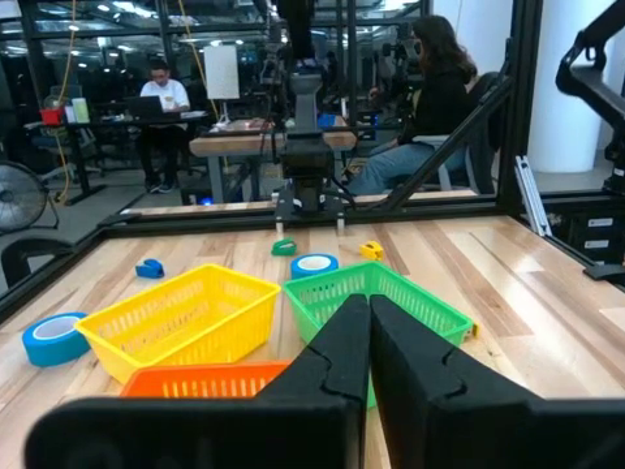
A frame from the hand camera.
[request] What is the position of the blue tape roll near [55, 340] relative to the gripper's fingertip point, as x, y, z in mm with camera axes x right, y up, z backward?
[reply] (-274, -78, -290)
